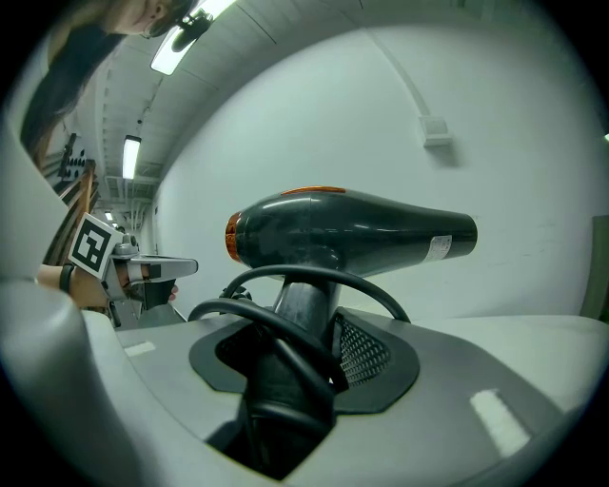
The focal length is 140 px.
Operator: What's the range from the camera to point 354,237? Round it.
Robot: 10 cm.
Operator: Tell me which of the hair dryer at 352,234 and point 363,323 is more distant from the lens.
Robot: The hair dryer at 352,234.
